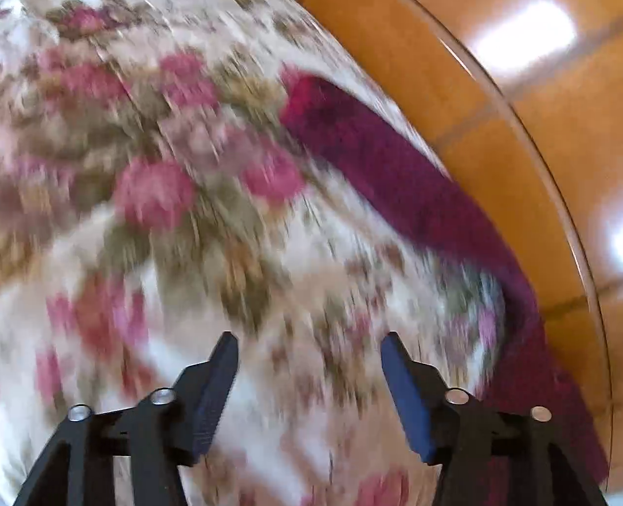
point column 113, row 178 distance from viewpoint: 14.5 cm
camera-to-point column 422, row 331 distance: 25.8 cm
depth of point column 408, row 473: 18.7 cm
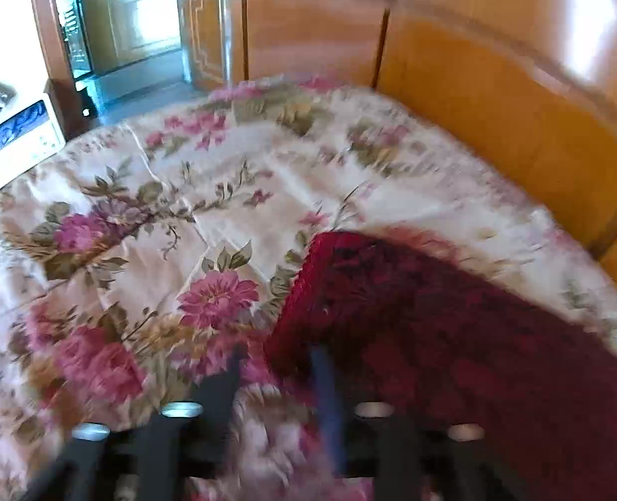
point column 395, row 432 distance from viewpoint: 7.0 cm
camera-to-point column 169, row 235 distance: 18.9 cm
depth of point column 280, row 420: 12.8 cm
